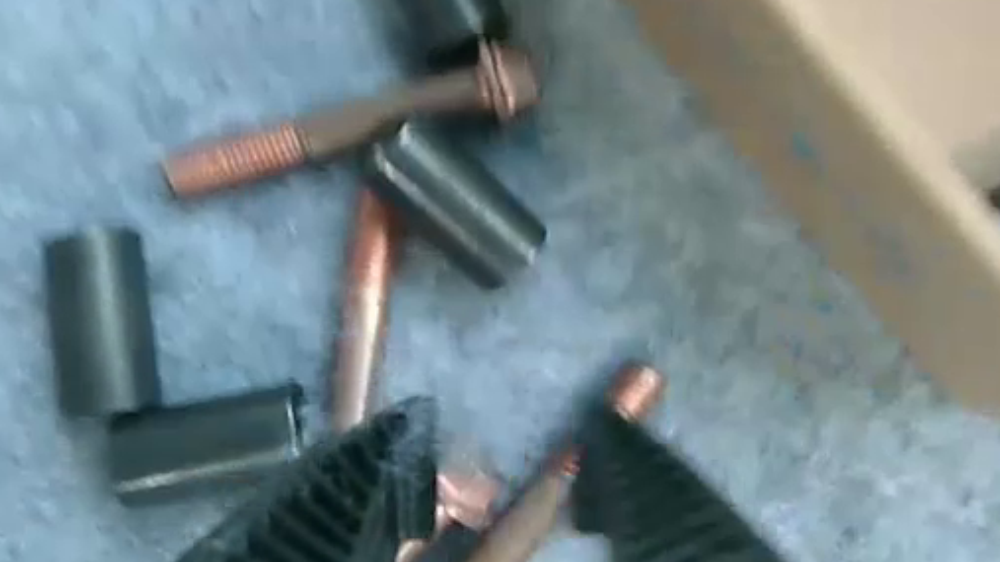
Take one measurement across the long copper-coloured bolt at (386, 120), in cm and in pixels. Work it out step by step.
Physical size ≈ 7.2 cm
Opposite edges: (177, 194), (532, 69)
Size in the image = √((532 − 177)² + (194 − 69)²) = 376 px
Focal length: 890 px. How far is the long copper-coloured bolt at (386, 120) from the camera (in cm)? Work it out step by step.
Depth = focal length × physical size / size in the image = 890 × 7.2 / 376 = 17.0 cm
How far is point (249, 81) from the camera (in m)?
0.180
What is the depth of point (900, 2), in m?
0.184
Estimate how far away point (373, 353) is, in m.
0.166
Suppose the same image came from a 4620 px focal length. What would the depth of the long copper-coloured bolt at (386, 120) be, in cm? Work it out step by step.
Depth = focal length × physical size / size in the image = 4620 × 7.2 / 376 = 88.5 cm
